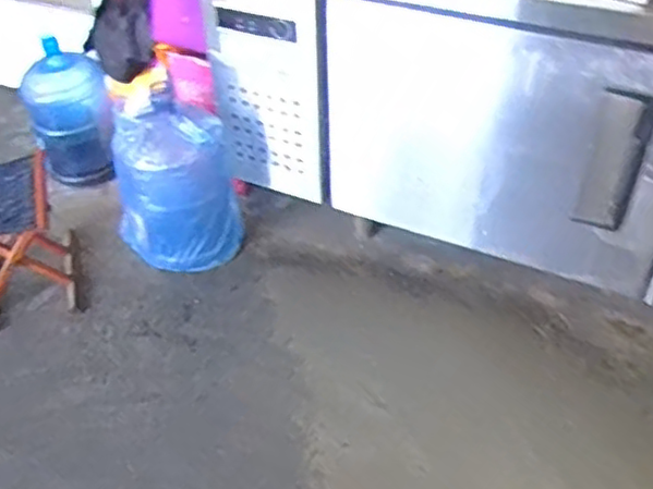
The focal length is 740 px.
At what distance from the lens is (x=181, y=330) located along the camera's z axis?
5.909 feet

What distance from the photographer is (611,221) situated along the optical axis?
5.035 feet

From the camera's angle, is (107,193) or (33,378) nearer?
(33,378)

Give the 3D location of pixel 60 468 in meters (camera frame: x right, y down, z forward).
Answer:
(-0.566, 0.478, 1.546)

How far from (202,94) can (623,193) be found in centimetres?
112.2

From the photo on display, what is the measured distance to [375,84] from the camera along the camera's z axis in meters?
1.701

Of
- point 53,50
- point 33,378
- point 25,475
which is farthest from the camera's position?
point 53,50

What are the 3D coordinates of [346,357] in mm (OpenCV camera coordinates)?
(46, 267, 1744)

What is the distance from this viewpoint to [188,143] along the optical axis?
171.4 cm

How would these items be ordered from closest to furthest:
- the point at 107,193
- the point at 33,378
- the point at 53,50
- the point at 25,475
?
the point at 25,475, the point at 33,378, the point at 53,50, the point at 107,193

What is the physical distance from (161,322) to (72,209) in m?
0.646

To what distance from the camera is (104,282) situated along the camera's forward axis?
6.164ft

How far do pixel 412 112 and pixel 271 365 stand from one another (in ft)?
2.258

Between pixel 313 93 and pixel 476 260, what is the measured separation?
60.3 cm

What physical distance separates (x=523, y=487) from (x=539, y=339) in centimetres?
35.8

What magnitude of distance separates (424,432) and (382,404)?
118mm

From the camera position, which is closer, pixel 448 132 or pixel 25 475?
pixel 25 475

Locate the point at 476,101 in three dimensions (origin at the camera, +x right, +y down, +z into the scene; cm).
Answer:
(35.9, -34.1, 178.4)

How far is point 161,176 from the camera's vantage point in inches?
68.33

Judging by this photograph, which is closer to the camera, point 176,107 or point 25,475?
point 25,475

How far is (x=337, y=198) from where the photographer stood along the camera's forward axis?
1.920 metres

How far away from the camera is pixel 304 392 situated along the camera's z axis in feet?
5.562

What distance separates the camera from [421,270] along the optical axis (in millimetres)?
1897
